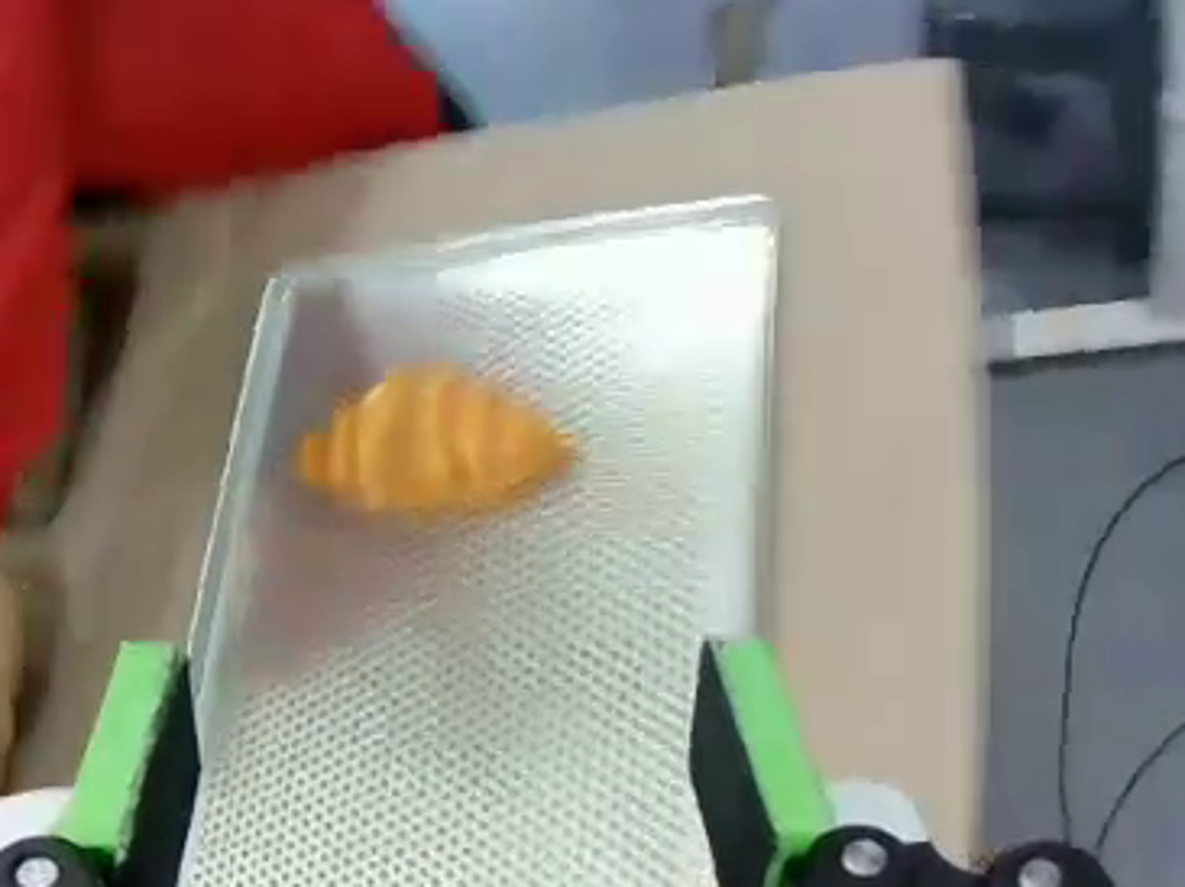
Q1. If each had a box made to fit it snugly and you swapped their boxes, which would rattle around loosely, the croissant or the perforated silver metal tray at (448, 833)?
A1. the croissant

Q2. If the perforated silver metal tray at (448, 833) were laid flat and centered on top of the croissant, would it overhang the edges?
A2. yes

